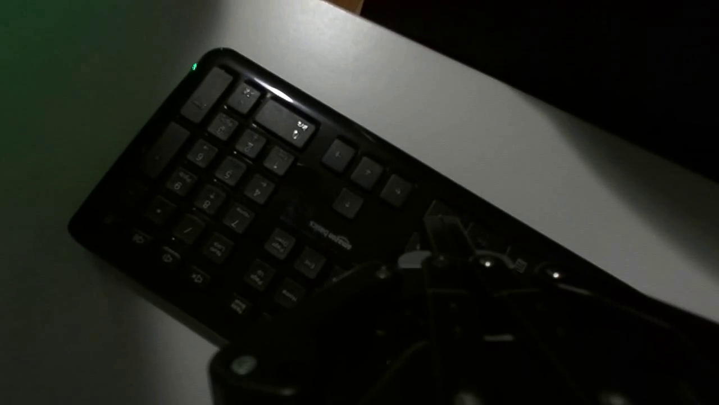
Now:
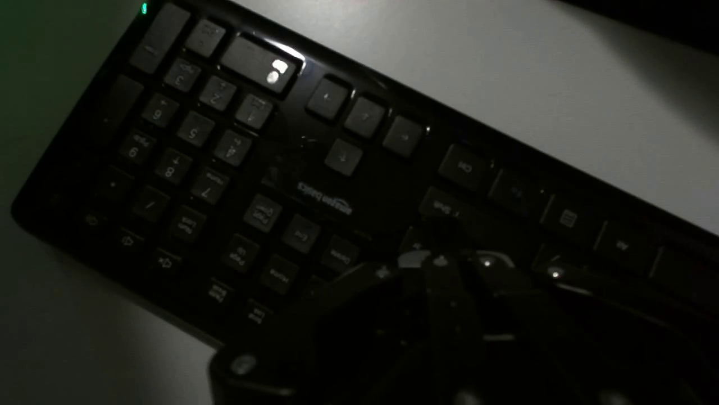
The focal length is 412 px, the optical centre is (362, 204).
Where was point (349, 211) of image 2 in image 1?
[349, 247]
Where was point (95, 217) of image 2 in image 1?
[141, 236]
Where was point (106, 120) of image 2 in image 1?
[157, 158]
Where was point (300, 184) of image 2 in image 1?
[311, 222]
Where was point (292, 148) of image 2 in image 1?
[307, 192]
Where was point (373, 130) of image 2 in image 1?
[373, 183]
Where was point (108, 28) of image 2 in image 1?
[161, 80]
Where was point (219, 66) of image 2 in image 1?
[253, 122]
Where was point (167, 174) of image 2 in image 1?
[204, 206]
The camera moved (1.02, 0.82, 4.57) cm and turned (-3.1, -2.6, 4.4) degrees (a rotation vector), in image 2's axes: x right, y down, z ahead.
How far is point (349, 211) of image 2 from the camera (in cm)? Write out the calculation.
Match in image 1: (349, 247)
Lens distortion: small
With the camera's turn undone = (349, 247) rotated by (3.1, 2.6, -4.4) degrees = (370, 225)
Shift in x = 370 - 349 = 21 px
Pixels from centre = 370 - 362 = 8 px
Depth = (focal length * move right - pixels from centre * move ahead) / shift = (412 * 1.02 - 8 * 4.57) / 21 = (420.24 - 36.56) / 21 = 383.68 / 21 = 18.3 cm
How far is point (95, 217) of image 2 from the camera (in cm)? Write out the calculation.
Match in image 1: (141, 236)
Lens distortion: small
With the camera's turn undone = (141, 236) rotated by (3.1, 2.6, -4.4) degrees = (167, 229)
Shift in x = 167 - 95 = 72 px
Pixels from centre = 167 - 362 = -195 px
Depth = (focal length * move right - pixels from centre * move ahead) / shift = (412 * 1.02 - (-195) * 4.57) / 72 = (420.24 - (-891.15)) / 72 = 1311.39 / 72 = 18.2 cm
